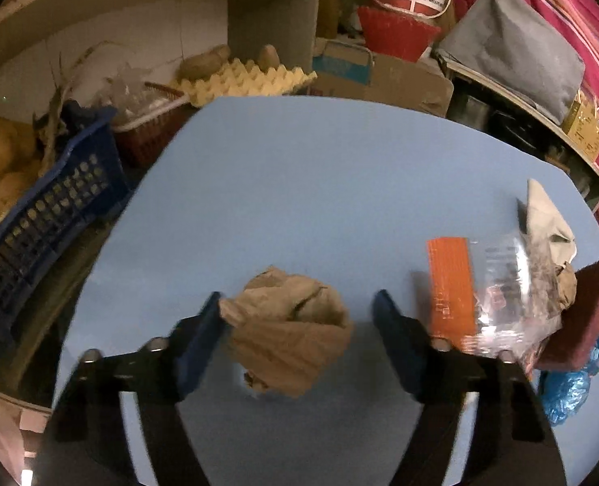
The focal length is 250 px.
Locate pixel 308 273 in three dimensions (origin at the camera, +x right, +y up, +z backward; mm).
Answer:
(5, -17, -142)

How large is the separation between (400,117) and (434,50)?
0.71m

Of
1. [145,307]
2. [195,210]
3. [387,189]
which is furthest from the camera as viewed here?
[387,189]

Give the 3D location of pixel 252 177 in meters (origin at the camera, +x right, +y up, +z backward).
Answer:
(-0.037, 0.051, -0.188)

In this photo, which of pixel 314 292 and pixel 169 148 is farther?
pixel 169 148

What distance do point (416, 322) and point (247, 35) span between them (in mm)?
749

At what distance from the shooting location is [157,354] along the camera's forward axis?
0.217 ft

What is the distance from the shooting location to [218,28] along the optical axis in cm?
47.2

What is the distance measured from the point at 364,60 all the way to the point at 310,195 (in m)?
0.52

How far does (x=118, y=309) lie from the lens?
0.12 metres

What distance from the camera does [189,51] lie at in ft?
1.46

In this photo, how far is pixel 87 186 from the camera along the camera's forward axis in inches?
7.89

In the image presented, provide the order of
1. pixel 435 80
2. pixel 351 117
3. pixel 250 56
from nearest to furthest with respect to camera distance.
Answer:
pixel 351 117
pixel 435 80
pixel 250 56

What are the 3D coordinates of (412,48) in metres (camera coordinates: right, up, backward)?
(0.294, 0.497, -0.452)

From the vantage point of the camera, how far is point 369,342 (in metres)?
0.12

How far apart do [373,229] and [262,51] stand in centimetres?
56.3

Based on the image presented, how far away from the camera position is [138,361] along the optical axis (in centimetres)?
6.2

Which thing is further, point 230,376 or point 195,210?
point 195,210

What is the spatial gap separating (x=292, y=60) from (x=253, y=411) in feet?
2.26

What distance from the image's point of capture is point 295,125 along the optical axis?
0.24m

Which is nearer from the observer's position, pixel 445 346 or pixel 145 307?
pixel 445 346

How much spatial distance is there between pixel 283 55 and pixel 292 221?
586 millimetres

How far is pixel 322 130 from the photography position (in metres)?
0.23
